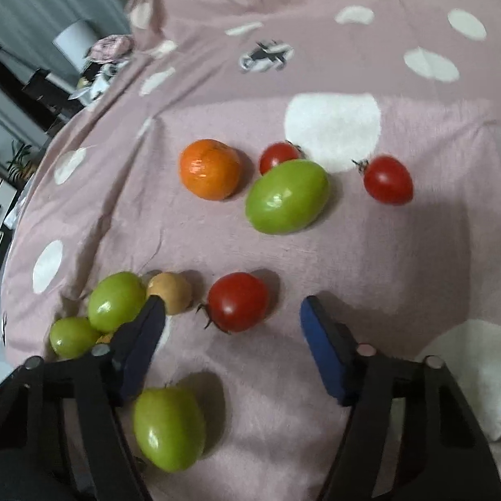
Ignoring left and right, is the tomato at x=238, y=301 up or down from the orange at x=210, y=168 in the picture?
down

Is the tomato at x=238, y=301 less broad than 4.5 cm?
yes

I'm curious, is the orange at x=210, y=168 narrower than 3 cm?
no

